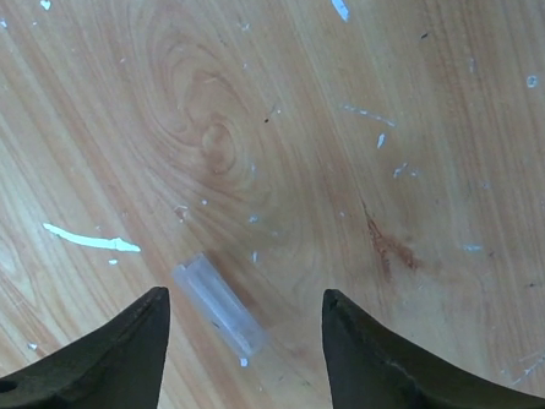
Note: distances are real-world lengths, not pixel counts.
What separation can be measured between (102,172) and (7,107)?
0.111 ft

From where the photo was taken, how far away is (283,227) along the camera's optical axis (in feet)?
0.50

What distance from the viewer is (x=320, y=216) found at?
0.15 metres

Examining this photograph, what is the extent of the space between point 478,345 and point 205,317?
96mm

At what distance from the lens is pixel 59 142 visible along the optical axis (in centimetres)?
14.6

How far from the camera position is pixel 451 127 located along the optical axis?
135 millimetres

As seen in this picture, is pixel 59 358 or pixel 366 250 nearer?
pixel 59 358

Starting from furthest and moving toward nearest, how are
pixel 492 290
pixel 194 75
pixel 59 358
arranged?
pixel 492 290 → pixel 194 75 → pixel 59 358

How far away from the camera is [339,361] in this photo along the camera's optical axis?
11.8 centimetres

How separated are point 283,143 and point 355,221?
0.109ft

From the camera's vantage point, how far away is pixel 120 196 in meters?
0.15

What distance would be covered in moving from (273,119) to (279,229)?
35 mm

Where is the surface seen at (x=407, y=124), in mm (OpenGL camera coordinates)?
(37, 22, -135)

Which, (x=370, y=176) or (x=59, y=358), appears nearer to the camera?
(x=59, y=358)

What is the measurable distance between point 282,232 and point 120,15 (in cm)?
7.8

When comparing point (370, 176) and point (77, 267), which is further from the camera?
point (77, 267)

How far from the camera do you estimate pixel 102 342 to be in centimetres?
9.6

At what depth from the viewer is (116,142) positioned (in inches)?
5.69

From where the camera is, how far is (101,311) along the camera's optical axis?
17.3 cm

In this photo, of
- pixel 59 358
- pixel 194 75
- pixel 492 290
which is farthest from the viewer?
pixel 492 290

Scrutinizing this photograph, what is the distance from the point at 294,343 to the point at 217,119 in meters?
0.09

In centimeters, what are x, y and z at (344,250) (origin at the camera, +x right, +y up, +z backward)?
(2.3, -1.5, -15.4)

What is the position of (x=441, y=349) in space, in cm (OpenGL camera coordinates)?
(6.0, -5.1, -16.7)
